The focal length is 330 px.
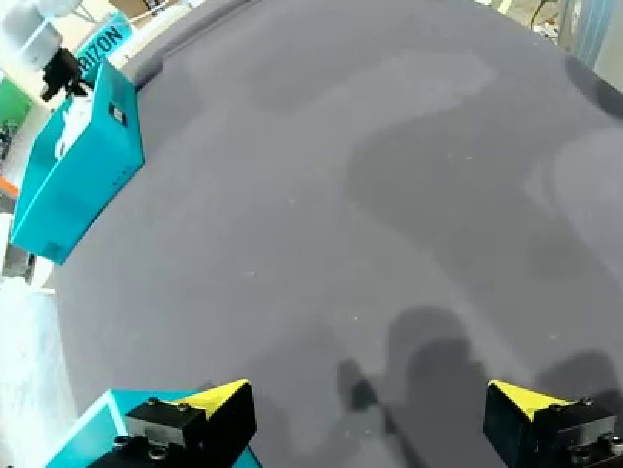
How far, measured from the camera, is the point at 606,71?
1.496 feet

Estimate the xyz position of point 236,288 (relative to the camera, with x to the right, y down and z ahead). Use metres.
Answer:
(-0.084, 0.058, 0.349)

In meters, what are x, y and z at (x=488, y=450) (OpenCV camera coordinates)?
(0.143, 0.183, 0.200)

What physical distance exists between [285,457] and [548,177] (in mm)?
391

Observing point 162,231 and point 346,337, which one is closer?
point 346,337

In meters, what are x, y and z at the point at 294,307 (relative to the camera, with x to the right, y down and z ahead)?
(-0.018, 0.071, 0.316)

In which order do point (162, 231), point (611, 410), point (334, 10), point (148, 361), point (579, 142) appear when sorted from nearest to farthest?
point (611, 410) → point (579, 142) → point (148, 361) → point (162, 231) → point (334, 10)

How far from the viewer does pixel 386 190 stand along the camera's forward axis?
1.078 feet

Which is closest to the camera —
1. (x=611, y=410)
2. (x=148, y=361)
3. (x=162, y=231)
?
(x=611, y=410)

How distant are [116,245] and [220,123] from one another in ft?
0.843

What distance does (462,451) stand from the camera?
0.684 feet

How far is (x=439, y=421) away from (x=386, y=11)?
60.6cm

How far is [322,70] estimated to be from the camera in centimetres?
44.5

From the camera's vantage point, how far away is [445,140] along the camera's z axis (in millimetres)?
327

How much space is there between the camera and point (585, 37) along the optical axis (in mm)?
432

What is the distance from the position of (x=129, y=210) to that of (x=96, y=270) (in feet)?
0.398

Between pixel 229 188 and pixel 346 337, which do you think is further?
pixel 229 188

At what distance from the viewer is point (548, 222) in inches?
9.98

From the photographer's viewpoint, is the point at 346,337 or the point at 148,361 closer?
the point at 346,337

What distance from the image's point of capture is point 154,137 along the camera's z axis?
1.787 feet

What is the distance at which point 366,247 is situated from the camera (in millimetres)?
312

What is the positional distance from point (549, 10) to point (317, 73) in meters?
2.113

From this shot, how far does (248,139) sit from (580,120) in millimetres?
434
